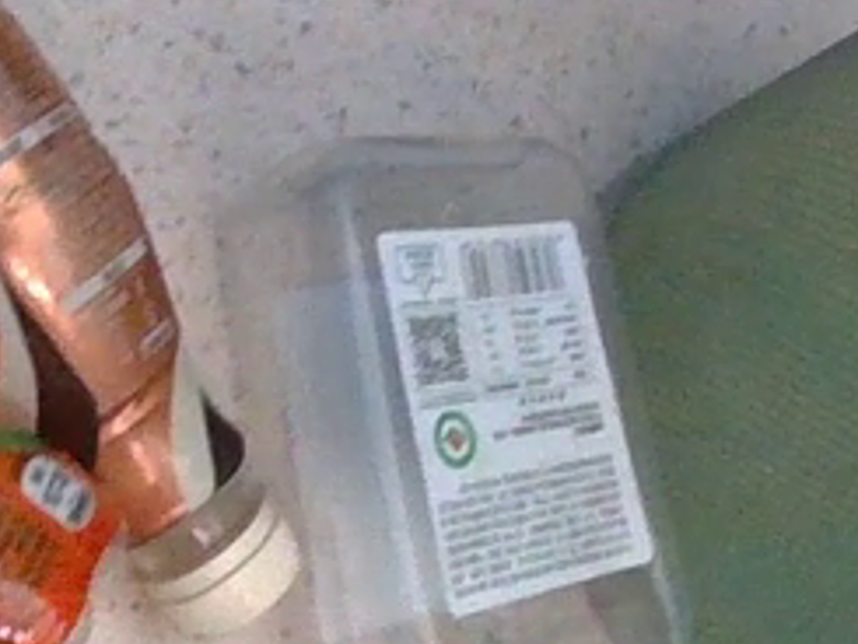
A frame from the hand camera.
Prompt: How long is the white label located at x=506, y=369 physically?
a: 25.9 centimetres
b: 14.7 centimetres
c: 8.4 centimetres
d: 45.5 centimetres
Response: c

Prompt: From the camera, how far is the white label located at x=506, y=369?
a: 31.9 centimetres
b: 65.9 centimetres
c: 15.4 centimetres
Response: a

